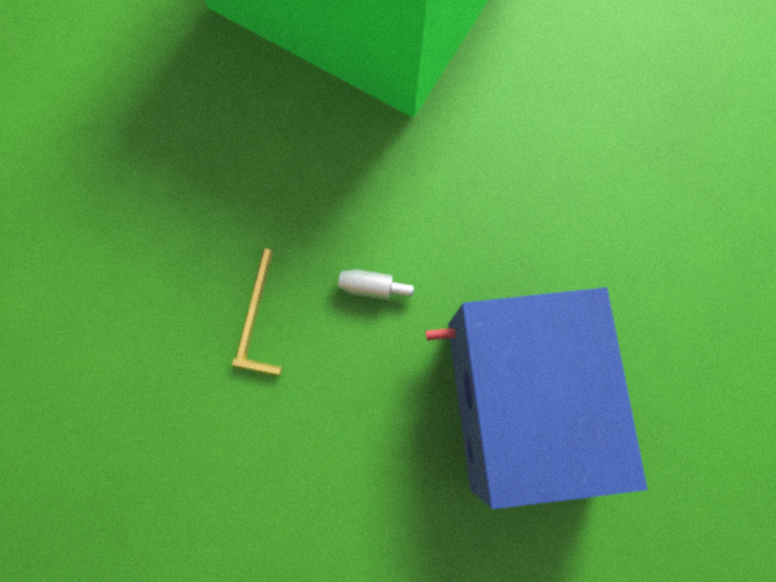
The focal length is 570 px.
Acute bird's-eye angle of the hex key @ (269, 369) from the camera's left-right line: 79°
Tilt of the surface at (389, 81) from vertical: 0°
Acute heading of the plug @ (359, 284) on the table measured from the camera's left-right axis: 9°
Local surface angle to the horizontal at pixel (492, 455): 0°
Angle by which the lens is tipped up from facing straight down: 13°
